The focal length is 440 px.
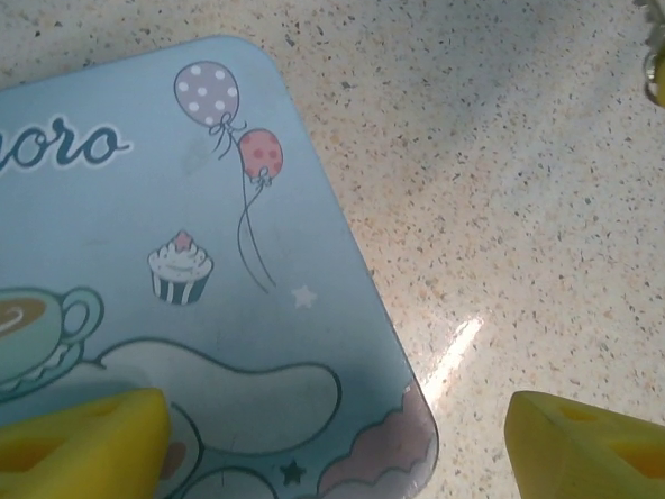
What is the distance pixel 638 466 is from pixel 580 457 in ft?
0.042

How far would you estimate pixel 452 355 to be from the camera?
0.660 feet

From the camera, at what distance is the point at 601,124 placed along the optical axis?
24.6 cm

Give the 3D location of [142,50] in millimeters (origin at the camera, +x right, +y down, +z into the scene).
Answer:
(-79, -82, 179)

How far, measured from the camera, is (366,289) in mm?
113

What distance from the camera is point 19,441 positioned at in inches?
2.74

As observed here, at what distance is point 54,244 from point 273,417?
0.205 feet

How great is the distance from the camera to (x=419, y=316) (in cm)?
19.9

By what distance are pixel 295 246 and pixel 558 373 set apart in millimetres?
174

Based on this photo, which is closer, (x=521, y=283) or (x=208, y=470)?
(x=208, y=470)

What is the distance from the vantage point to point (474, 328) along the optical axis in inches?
8.11

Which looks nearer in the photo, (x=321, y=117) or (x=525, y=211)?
(x=321, y=117)

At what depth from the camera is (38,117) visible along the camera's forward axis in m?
0.096

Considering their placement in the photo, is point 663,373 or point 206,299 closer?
point 206,299

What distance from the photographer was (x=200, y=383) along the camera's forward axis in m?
0.099

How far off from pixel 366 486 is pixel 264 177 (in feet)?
0.265

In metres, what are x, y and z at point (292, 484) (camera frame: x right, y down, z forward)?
(-0.009, 0.056, 0.102)

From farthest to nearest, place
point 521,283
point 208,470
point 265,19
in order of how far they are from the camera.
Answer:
point 521,283 → point 265,19 → point 208,470

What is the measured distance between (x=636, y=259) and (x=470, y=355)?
119 mm

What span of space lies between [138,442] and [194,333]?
1.02 inches

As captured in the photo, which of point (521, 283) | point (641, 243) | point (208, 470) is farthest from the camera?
point (641, 243)

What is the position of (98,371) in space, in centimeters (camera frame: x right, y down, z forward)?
(-5.1, 2.6, 9.3)

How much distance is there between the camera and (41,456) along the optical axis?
7.1 cm
